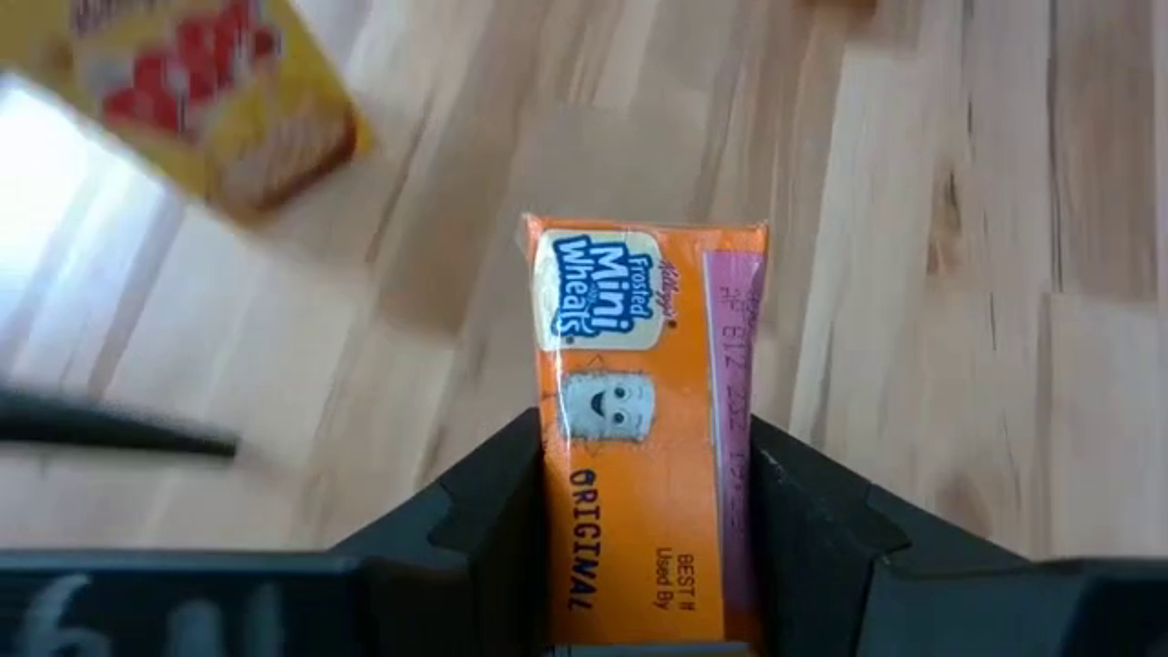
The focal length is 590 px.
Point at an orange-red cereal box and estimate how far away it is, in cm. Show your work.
Location: (646, 291)
Edges: (542, 430), (747, 430)
Size in pixels = 747 - 542 = 205 px
Physical size ≈ 2.9 cm
Distance from the camera = focal length * physical size / size in pixels = 590 * 2.9 / 205 = 8.3 cm
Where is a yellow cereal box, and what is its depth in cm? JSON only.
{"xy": [201, 75], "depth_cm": 18.9}
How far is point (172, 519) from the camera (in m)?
0.222
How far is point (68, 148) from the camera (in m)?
0.270
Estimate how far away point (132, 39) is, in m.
0.168
